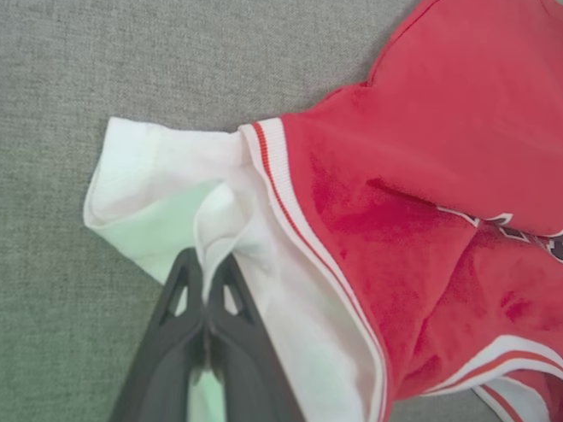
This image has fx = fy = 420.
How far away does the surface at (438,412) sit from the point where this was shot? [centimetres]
19.5
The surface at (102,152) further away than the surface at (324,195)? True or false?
false
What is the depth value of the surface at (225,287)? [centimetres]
8.4
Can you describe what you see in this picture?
My dark gripper is at a white piece of fabric that lies next to red fabric with white and red striped trim, on a grey woven-looking surface.
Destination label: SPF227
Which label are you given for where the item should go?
SPF227
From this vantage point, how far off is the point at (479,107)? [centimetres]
22.3
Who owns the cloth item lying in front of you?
Can't tell from the photo.
